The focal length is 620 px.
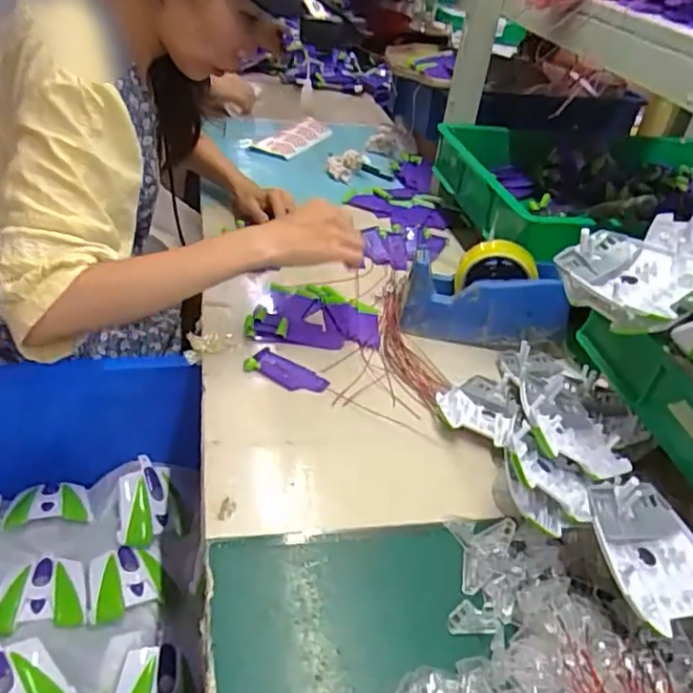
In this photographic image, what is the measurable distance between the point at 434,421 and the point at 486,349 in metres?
0.15

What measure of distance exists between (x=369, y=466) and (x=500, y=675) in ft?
0.72

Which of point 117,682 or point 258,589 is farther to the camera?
point 117,682

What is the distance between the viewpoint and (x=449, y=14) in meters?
2.27

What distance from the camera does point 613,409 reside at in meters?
0.64

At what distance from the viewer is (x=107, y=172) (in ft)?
2.11

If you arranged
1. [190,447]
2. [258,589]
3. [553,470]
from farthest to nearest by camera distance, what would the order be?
1. [190,447]
2. [553,470]
3. [258,589]

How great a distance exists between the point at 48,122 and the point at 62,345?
0.717 ft

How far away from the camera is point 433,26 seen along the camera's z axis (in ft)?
7.43

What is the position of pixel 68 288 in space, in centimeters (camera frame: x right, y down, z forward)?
(-25.6, -5.3, 57.4)

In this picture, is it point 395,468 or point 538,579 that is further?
point 395,468

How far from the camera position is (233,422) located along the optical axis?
618 millimetres

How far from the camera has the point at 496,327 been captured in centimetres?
76.6

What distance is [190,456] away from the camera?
80.4 cm

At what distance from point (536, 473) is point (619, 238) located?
0.22m

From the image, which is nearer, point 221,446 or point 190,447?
point 221,446

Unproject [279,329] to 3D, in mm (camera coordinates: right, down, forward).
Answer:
(-81, -20, 746)

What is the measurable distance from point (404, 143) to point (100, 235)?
0.78 m

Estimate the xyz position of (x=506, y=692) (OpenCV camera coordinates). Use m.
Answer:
(0.105, 0.228, 0.410)

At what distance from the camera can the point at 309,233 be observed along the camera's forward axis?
0.68 meters

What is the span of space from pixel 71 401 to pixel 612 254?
0.62 meters

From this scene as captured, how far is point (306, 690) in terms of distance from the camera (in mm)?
422

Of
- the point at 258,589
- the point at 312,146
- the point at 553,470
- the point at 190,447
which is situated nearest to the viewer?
the point at 258,589
